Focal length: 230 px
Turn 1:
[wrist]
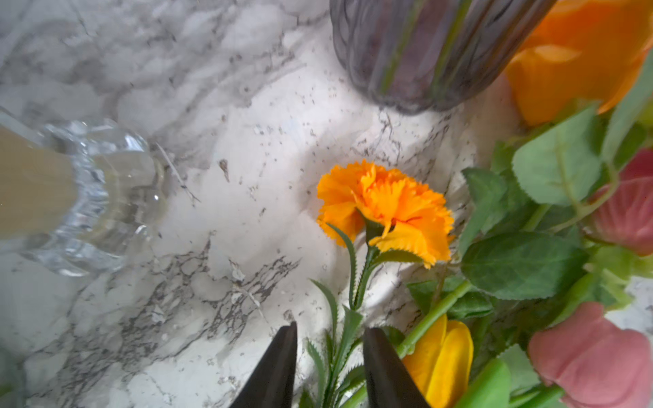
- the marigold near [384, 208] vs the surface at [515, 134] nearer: The marigold near [384, 208].
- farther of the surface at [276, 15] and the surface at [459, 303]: The surface at [276, 15].
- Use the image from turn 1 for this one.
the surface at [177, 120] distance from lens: 15.1 cm.
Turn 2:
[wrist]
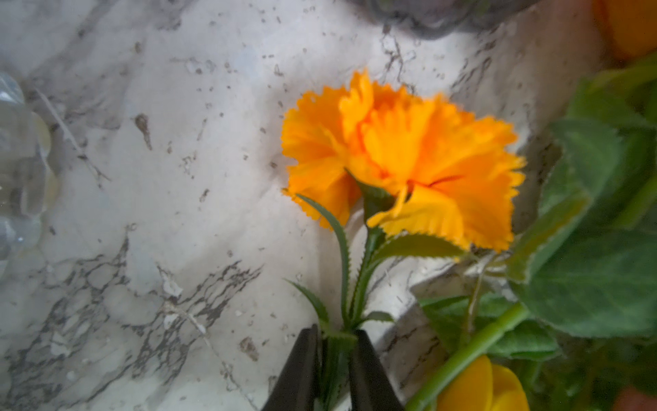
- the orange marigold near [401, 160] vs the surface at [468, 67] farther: The surface at [468, 67].
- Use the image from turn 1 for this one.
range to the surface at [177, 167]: 14.9 cm.
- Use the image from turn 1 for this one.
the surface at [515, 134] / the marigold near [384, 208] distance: 11.1 cm.
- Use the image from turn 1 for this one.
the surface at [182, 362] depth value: 14.1 cm.
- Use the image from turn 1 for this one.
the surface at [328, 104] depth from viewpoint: 15.1 cm.
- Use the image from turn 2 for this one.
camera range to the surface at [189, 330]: 9.8 cm.
